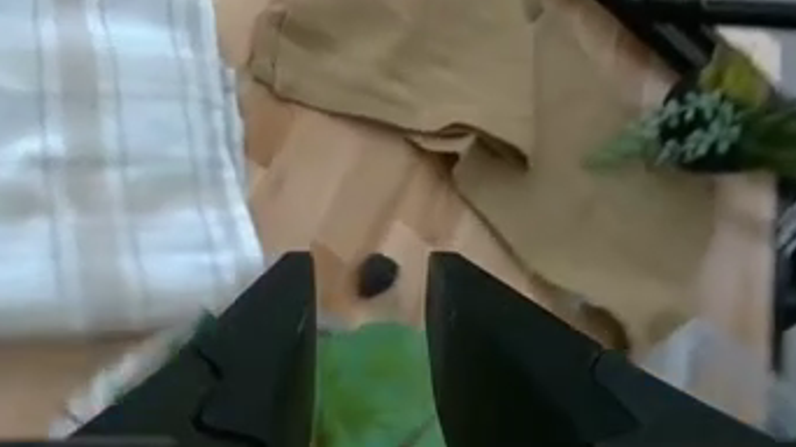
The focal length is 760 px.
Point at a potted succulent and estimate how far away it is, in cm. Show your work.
Pixel: (725, 129)
Edge pixels: (705, 170), (712, 59)
Size in the image = √((712 - 705)² + (170 - 59)²) = 111 px
Physical size ≈ 9.6 cm
Distance = focal length × physical size / size in the image = 760 × 9.6 / 111 = 65.7 cm
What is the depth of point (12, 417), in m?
0.335
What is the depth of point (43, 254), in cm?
34.5
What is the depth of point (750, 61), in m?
0.647
